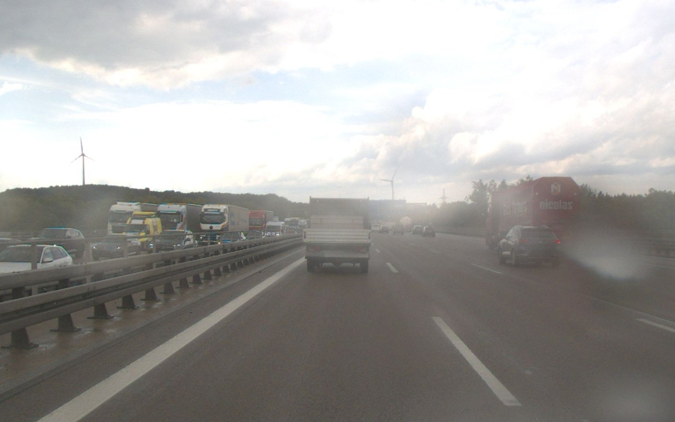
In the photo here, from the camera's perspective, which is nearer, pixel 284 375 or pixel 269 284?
pixel 284 375

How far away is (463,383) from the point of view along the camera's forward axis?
688 centimetres

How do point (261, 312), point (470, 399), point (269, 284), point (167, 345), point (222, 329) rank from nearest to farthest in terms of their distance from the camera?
point (470, 399), point (167, 345), point (222, 329), point (261, 312), point (269, 284)

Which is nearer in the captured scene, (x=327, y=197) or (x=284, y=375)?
(x=284, y=375)

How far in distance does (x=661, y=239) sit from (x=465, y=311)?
33167 mm

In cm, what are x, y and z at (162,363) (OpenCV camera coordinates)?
(-187, 155, 790)

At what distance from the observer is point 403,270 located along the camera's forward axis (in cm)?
2392

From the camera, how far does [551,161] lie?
122ft

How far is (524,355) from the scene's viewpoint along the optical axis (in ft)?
27.3

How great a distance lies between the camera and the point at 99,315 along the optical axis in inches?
433

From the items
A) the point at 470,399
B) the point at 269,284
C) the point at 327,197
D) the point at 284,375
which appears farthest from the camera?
the point at 327,197

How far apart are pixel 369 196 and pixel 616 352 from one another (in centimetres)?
1510

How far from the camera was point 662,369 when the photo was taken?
7458mm

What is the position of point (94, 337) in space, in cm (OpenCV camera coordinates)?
(-297, 149, 913)

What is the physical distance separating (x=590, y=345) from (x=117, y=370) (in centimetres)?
556

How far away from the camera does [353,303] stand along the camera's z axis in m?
13.7

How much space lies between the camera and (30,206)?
7678 centimetres

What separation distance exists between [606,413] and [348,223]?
56.1ft

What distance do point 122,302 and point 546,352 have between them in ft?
24.4

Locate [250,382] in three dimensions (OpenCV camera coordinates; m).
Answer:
(-0.83, 1.57, 7.04)

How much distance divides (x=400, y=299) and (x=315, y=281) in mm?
4865

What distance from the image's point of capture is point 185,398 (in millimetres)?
6274

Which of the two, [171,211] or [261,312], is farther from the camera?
[171,211]
